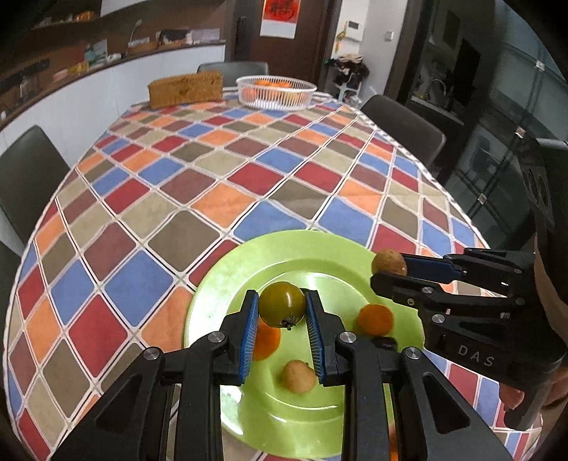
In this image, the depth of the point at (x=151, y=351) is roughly 65 millimetres.
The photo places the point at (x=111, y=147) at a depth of 374 millimetres.
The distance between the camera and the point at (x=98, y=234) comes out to 222 millimetres.
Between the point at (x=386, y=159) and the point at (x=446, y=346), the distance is 490 millimetres.
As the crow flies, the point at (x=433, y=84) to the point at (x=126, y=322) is 3203 millimetres.
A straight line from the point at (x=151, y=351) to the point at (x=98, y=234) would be 261 millimetres long.
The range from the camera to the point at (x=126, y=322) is 164 millimetres.
